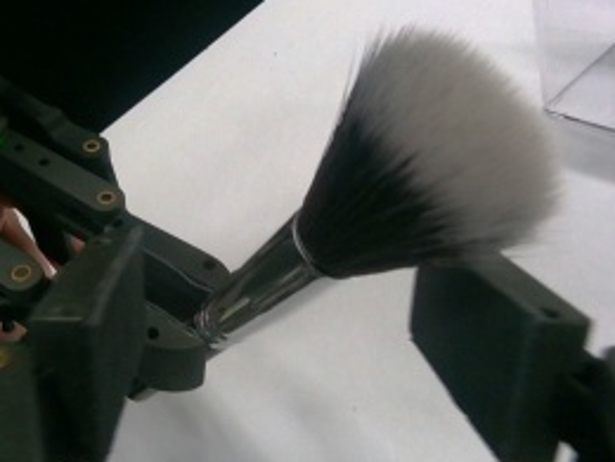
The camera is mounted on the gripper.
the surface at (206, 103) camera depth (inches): 15.9
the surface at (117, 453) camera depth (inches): 8.9
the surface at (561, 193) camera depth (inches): 9.1
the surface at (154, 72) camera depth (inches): 33.4
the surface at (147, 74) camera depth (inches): 33.2
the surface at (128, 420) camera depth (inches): 9.3
